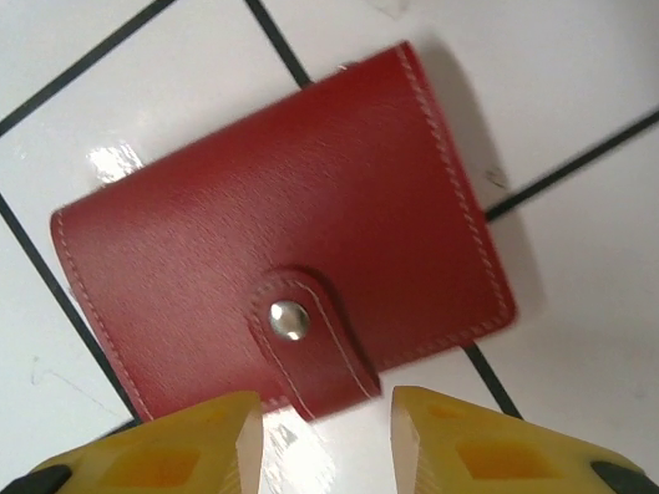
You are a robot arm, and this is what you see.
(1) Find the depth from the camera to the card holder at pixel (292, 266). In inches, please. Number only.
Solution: 4.8
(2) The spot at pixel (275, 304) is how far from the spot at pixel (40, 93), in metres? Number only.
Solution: 0.098
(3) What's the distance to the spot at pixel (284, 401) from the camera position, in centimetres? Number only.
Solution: 13.1
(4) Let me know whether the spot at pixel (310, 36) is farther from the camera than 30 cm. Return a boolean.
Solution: False
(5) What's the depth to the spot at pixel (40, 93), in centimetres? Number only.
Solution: 14.3
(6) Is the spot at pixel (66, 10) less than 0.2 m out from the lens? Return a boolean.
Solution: True
